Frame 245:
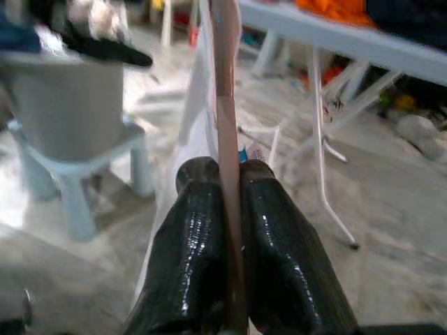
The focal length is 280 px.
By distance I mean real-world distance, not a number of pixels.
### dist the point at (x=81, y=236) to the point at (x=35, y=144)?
311 millimeters.

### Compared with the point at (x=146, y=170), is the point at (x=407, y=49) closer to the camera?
Yes.

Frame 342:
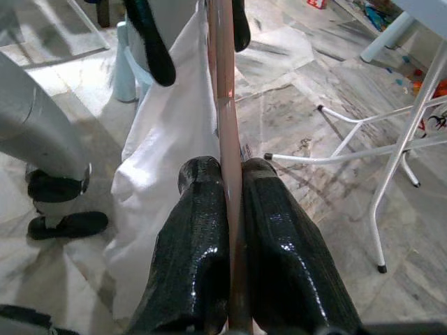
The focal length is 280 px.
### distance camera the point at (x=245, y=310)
64 millimeters.

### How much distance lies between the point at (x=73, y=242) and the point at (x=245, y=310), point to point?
823 millimeters.

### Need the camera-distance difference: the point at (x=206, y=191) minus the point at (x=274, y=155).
-1044 millimeters.

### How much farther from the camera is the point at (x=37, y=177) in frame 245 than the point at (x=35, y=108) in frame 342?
578 millimeters.

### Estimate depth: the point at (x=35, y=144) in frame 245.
788 millimeters.

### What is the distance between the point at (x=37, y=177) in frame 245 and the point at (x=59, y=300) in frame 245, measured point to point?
396 millimeters.

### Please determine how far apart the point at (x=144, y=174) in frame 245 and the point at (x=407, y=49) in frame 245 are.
836 millimeters.

